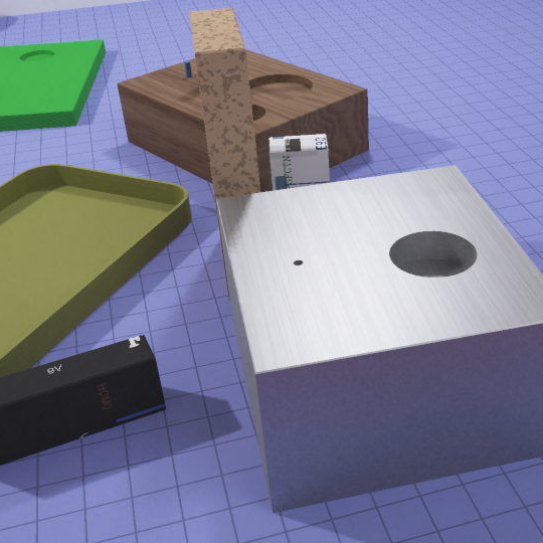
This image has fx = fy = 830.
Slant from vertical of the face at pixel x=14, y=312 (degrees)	90°
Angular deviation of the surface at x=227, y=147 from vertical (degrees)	0°
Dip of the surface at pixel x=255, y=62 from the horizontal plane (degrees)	0°
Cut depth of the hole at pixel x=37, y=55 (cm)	0.4 cm
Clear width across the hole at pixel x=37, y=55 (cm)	3.2 cm
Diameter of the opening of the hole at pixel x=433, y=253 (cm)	3.7 cm
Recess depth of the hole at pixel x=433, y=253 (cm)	1.4 cm
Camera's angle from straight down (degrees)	57°
